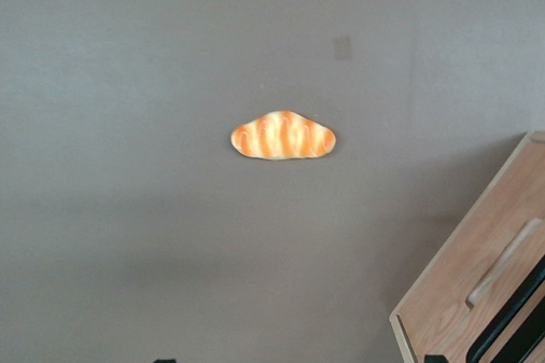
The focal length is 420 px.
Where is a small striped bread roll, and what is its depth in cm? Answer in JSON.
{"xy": [283, 138], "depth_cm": 53.4}
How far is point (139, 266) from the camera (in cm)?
59.7
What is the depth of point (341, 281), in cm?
61.2
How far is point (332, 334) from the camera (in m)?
0.629
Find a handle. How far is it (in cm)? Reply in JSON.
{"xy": [542, 302], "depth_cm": 35.9}
